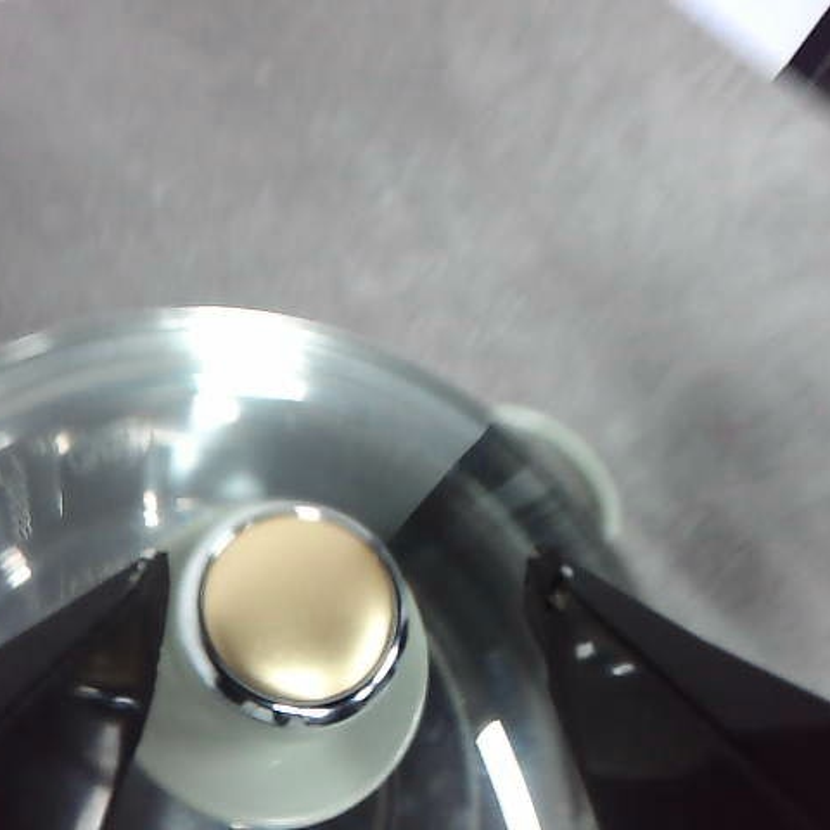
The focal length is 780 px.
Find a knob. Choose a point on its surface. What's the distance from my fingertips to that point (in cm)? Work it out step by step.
Where the fingertips would meet: pixel (349, 574), depth ≈ 13.3 cm
Knob: pixel (300, 609), depth ≈ 15.7 cm
Ahead = object depth − fingertip depth = 15.7 − 13.3 = 2.4 cm
Right of the fingertips ≈ -1.0 cm
Down from the fingertips ≈ 1.2 cm
Straight-line distance = √(ahead² + right² + down²) = √(2.4² + (-1.0)² + 1.2²) = 2.9 cm
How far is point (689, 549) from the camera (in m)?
0.438
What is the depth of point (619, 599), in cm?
10.8
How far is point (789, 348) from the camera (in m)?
0.564
